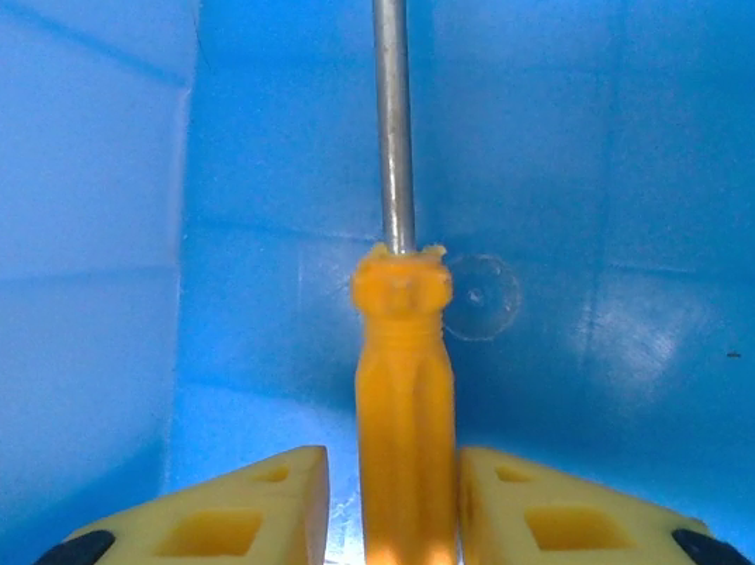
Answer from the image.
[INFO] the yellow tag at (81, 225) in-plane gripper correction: Can't see any yellow tag.
[INFO] pixel of the blue bin: (66, 203)
[INFO] gripper-frame in-plane TCP move to the screwdriver at (401, 371): Right: 0.0 inches, then up: 0.8 inches.
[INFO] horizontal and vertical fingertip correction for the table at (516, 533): Table not visible.
